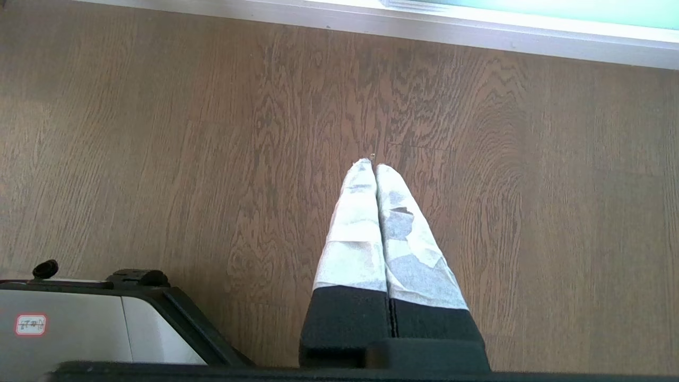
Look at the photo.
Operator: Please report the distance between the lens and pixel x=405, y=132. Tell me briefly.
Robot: Estimated at 648 mm.
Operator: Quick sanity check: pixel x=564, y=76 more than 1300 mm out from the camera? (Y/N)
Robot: N
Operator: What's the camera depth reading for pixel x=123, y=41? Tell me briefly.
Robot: About 672 mm.
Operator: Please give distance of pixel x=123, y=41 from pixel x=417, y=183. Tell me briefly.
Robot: Approximately 644 mm.
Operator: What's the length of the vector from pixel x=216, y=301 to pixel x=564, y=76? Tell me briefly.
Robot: Close to 785 mm.
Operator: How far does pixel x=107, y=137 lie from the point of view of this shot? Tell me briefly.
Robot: 645 mm from the camera.
